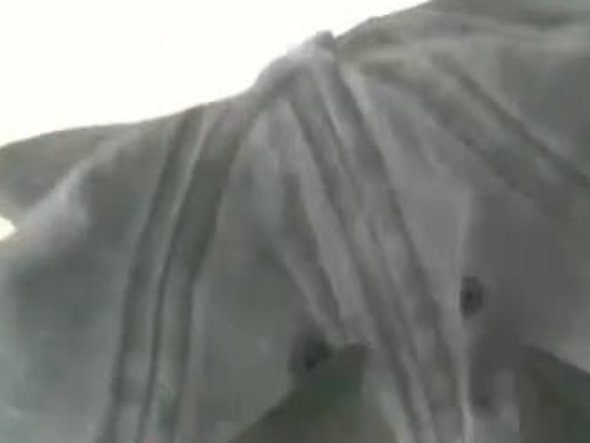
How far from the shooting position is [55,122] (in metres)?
0.27

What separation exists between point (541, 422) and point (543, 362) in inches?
0.42

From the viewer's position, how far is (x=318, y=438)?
69 millimetres

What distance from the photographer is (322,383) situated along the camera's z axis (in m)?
0.09

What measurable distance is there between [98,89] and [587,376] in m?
0.24

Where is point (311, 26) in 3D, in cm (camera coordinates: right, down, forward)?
(0.8, -7.9, 24.4)

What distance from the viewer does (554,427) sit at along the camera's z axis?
3.05 inches

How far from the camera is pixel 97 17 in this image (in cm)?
26.2

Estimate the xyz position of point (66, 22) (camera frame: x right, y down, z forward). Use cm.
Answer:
(-9.3, -8.2, 26.5)

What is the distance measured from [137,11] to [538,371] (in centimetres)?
22.7

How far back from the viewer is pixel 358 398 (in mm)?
87

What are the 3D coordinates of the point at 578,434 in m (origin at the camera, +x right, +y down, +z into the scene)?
(0.037, 0.028, 0.070)

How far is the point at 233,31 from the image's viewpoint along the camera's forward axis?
0.824 ft

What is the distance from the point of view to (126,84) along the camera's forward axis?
0.865 feet

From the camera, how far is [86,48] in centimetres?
26.5
